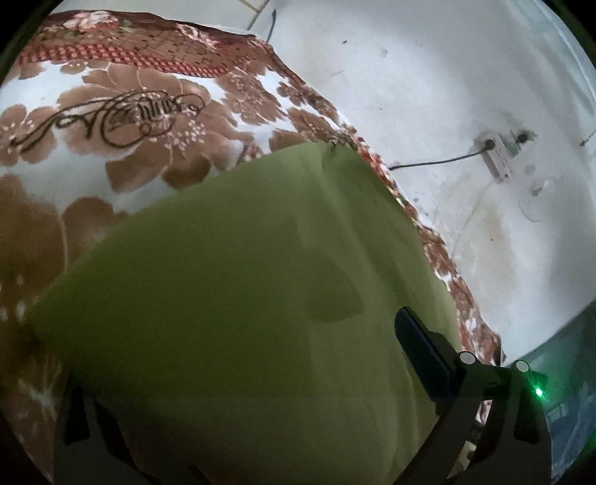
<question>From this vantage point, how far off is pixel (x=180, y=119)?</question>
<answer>Its depth is about 17.6 centimetres.</answer>
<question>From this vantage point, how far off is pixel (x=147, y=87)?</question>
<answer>Its depth is about 15.7 centimetres.</answer>
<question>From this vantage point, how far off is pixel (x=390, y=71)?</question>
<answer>Its depth is about 54.3 centimetres.</answer>
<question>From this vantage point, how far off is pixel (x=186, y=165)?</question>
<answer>Its depth is about 15.0 centimetres.</answer>
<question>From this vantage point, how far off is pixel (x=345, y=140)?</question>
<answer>Its depth is about 56.0 centimetres.</answer>
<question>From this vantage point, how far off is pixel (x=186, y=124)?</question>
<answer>Its depth is about 18.0 centimetres.</answer>
